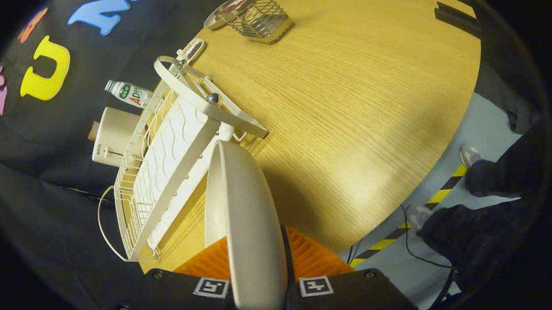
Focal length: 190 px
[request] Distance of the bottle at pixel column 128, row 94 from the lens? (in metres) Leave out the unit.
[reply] 0.395
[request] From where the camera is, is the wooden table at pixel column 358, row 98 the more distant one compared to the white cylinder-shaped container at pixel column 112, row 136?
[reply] No.
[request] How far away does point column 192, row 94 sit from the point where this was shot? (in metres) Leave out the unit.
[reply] 0.147
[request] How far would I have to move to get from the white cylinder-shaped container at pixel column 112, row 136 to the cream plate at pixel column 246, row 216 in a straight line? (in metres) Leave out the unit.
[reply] 0.502
